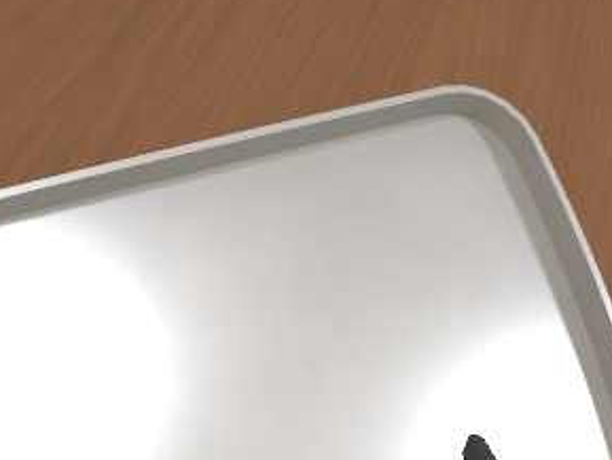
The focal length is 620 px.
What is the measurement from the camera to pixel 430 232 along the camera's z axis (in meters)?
0.245

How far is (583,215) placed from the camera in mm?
262

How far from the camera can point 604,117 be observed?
28.4 cm

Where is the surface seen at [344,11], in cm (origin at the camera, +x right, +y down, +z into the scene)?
(2.0, -10.2, 28.3)

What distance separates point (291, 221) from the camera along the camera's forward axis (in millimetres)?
238

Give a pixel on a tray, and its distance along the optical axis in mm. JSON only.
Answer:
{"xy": [225, 357], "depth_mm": 216}

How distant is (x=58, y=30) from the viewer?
0.259m

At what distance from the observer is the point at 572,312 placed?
24.2 cm

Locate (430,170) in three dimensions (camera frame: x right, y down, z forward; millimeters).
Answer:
(52, -24, 255)

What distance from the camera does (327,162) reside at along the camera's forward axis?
249mm

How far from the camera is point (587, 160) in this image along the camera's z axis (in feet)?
0.897
